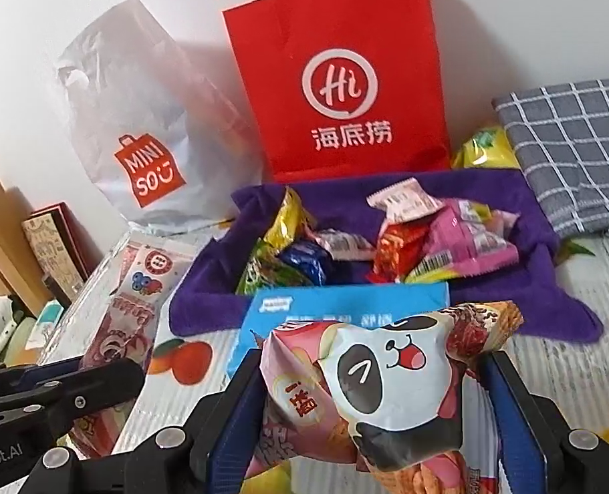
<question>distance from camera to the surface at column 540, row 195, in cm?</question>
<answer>roughly 37.2 centimeters</answer>
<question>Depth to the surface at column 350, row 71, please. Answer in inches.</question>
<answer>roughly 16.5 inches</answer>
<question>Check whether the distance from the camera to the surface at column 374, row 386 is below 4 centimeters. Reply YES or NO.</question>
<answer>NO</answer>
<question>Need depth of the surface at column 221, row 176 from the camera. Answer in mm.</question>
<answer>roughly 520 millimeters</answer>
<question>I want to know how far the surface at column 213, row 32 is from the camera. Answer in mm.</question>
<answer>roughly 526 millimeters</answer>
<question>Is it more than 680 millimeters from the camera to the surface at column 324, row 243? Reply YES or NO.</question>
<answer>NO</answer>
